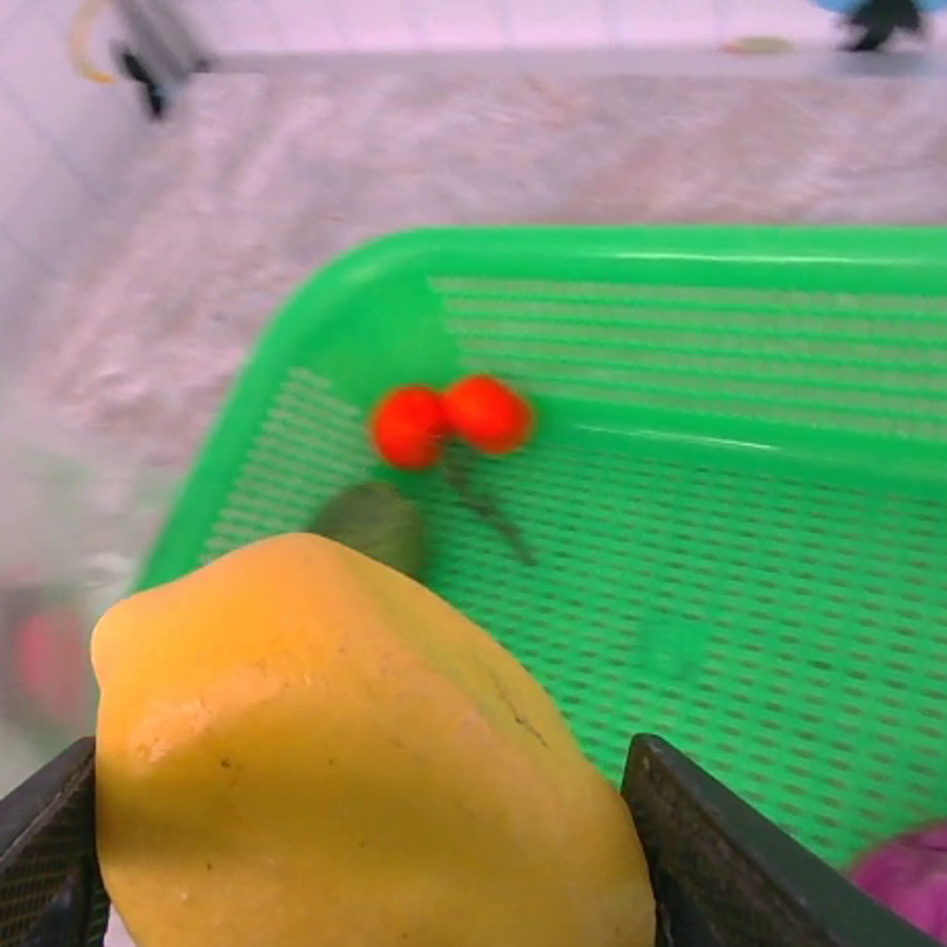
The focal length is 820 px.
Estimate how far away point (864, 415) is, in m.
0.31
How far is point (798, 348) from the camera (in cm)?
29.9
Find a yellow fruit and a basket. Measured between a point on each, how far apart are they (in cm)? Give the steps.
Yellow fruit: at (348, 796), depth ≈ 7.4 cm
Basket: at (758, 492), depth ≈ 33.5 cm
Difference across the image ≈ 17.0 cm
Depth difference = 33.5 - 7.4 = 26.1 cm
Total distance = √(difference across the image² + depth difference²) = √(17.0² + 26.1²) = 31.1 cm
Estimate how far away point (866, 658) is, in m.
0.29
